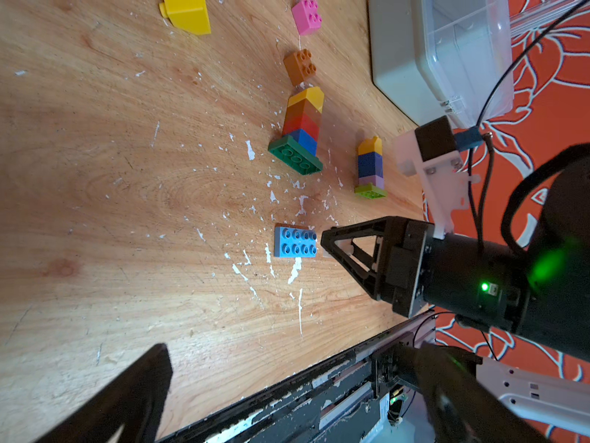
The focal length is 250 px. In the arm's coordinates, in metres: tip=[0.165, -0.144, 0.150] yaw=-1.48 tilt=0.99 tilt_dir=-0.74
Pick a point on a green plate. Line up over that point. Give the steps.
Green plate: pixel (295, 154)
Where the gripper would land: (156, 303)
Error right in the picture ≈ 0.130 m
Error up in the picture ≈ 0.138 m
Picture right, in the arm's axes = (cos(yaw), sin(yaw)) = (cos(-1.48), sin(-1.48)) = (0.091, -0.996)
Picture up, in the arm's axes = (-sin(yaw), cos(yaw)) = (0.996, 0.091)
Move = error right × picture right + error up × picture up = 0.130 × (0.091, -0.996) + 0.138 × (0.996, 0.091) = (0.149, -0.117) m
New position = tip + move = (0.165, -0.144) + (0.149, -0.117) = (0.314, -0.261) m
Distance to move = √(0.149² + (-0.117)²) = 0.189 m
Lined up to begin with (within 0.02 m)? 0.189 ≥ 0.02, so no
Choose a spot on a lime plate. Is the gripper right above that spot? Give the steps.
Lime plate: pixel (370, 191)
Where the gripper would land: (156, 303)
Error right in the picture ≈ 0.319 m
Error up in the picture ≈ 0.129 m
Picture right, in the arm's axes = (cos(yaw), sin(yaw)) = (cos(-1.48), sin(-1.48)) = (0.091, -0.996)
Picture up, in the arm's axes = (-sin(yaw), cos(yaw)) = (0.996, 0.091)
Move = error right × picture right + error up × picture up = 0.319 × (0.091, -0.996) + 0.129 × (0.996, 0.091) = (0.158, -0.306) m
New position = tip + move = (0.165, -0.144) + (0.158, -0.306) = (0.323, -0.450) m
Distance to move = √(0.158² + (-0.306)²) = 0.344 m
Lined up (within 0.02 m)? 0.344 ≥ 0.02, so no
